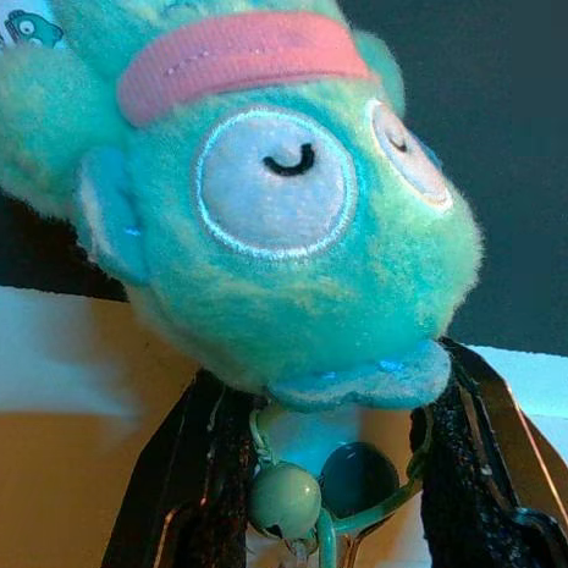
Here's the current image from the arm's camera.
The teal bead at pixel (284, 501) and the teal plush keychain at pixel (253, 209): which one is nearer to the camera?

The teal plush keychain is the nearer one.

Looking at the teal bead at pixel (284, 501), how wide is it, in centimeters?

I'd put it at 1.3 centimeters.

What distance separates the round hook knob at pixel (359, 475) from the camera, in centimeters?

Maybe 10.5 centimeters.

